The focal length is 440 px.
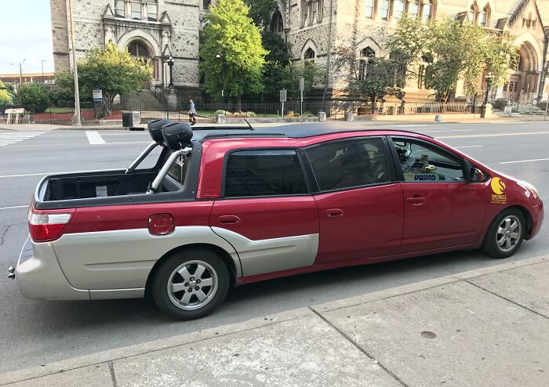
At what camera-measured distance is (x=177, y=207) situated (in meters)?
3.61

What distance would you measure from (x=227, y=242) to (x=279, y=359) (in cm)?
112

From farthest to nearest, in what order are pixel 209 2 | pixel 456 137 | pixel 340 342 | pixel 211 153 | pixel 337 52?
pixel 209 2, pixel 337 52, pixel 456 137, pixel 211 153, pixel 340 342

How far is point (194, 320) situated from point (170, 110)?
37099mm

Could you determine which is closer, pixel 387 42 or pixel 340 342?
pixel 340 342

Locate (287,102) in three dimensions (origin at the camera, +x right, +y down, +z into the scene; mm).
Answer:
(1182, -8346, 40094)

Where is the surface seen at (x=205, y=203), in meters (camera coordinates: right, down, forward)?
(-0.58, 0.08, 3.71)

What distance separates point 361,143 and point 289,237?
131 centimetres

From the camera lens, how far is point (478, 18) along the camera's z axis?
44.9 metres

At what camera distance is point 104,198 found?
136 inches

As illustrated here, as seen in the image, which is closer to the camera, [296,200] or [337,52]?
[296,200]

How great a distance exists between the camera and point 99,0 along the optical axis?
37.6 metres

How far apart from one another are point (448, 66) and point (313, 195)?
3624 cm

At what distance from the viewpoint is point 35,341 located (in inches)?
137

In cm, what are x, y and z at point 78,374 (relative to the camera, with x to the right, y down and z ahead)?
(-126, 117, 282)

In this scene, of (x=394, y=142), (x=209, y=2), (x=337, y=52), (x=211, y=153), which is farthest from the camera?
(x=209, y=2)

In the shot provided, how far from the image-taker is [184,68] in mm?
41562

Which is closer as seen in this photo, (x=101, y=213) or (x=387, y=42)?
(x=101, y=213)

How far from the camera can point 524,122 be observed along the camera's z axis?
122ft

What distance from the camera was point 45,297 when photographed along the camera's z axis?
3.44 m

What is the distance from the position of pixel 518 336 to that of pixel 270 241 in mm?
2095

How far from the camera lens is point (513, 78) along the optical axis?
166ft

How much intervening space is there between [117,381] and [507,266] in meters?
4.00
